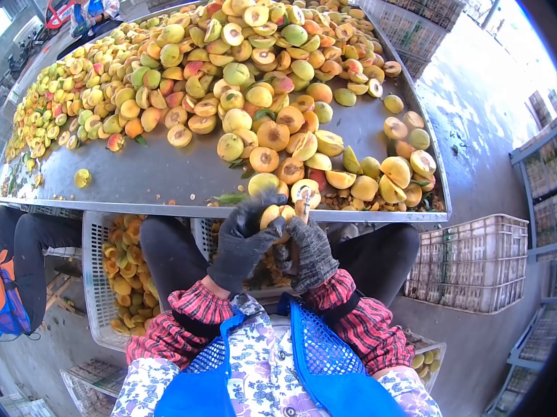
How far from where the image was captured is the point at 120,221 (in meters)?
0.629

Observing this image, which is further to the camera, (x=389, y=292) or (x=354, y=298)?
(x=389, y=292)

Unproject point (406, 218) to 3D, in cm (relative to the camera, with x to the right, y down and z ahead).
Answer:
(28.0, 2.1, 40.7)

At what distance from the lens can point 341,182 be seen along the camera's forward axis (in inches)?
16.39

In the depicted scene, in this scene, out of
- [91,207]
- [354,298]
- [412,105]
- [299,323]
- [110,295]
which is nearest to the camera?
[299,323]

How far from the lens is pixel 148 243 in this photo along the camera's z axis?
36.7 cm

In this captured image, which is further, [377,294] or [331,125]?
[331,125]

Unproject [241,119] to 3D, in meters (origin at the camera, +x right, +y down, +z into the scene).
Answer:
(-0.079, -0.197, 0.438)

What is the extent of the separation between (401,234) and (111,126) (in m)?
0.800

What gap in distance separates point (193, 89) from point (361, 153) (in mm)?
444

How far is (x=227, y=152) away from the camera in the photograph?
1.444ft

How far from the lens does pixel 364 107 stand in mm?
532

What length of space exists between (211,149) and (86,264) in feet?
2.046

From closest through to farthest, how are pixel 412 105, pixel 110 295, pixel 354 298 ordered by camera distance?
pixel 354 298 < pixel 412 105 < pixel 110 295

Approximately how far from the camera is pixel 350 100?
0.515 meters

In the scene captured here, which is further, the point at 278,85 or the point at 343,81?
the point at 343,81

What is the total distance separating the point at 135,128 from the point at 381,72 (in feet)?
2.436

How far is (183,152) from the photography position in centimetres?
47.6

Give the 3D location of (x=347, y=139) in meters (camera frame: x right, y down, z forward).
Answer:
(0.176, -0.171, 0.499)

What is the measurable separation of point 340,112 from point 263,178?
30.2 centimetres

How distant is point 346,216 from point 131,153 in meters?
0.558

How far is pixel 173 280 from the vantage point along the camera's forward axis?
1.208ft

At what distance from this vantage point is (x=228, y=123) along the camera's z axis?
17.40 inches
